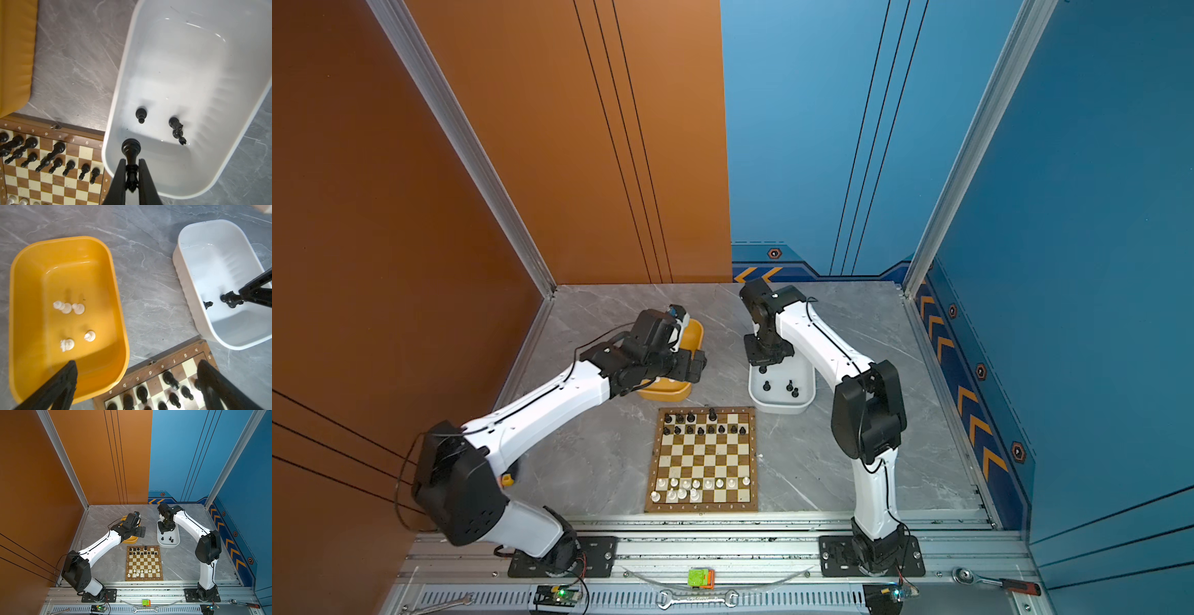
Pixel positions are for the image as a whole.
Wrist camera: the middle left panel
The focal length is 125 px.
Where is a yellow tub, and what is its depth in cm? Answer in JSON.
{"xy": [22, 302], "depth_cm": 20.7}
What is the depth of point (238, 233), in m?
0.288
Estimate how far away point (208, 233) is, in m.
0.306
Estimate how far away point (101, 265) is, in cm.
28.4
